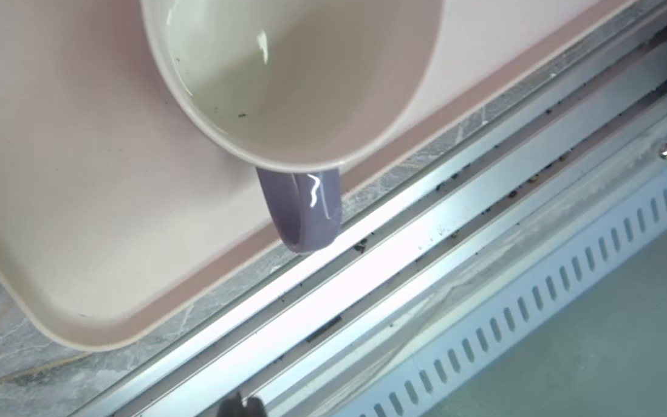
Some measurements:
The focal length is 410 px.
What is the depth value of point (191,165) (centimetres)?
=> 18.4
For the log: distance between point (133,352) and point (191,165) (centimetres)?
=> 9.5
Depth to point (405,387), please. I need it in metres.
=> 0.272
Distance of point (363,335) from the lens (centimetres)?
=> 25.2
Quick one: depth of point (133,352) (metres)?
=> 0.195
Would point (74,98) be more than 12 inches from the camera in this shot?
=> nope
